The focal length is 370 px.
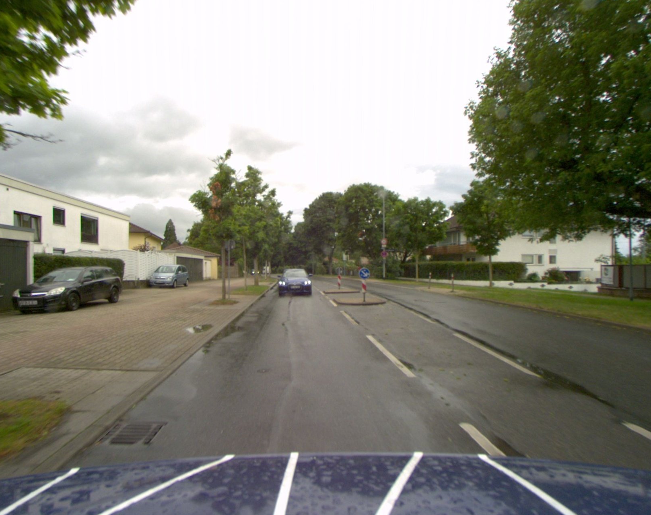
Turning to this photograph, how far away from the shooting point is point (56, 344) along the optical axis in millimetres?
7043

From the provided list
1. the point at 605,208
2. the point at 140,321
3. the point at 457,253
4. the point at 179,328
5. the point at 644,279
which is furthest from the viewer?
the point at 457,253

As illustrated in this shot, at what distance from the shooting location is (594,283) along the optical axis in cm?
4192

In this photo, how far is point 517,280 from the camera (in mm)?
34788

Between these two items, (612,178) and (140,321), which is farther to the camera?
(612,178)

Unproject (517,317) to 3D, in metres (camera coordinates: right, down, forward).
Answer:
(5.63, 1.81, 11.43)

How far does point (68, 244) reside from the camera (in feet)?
79.2

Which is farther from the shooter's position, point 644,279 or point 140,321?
point 644,279

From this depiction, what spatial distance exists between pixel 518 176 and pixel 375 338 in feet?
40.4

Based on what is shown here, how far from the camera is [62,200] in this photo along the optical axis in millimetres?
23581

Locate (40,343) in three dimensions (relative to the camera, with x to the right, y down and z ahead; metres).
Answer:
(-5.97, 1.78, 7.07)

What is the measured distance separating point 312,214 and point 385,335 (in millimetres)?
54305

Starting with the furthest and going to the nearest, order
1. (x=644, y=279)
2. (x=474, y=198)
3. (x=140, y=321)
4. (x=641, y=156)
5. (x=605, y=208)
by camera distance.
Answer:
(x=474, y=198) > (x=644, y=279) > (x=605, y=208) > (x=641, y=156) > (x=140, y=321)

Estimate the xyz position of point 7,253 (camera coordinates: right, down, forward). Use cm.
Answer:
(-1089, -12, 1159)

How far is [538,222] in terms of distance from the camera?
15.6 metres

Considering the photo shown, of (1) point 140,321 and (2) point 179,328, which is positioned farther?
(1) point 140,321

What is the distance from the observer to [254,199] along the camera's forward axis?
85.7 ft

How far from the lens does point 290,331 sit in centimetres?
942

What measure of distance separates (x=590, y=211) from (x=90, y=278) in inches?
716

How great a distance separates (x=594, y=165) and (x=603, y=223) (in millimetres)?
5072

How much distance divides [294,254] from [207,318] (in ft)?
219

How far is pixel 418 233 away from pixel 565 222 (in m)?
20.4

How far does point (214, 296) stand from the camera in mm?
19061
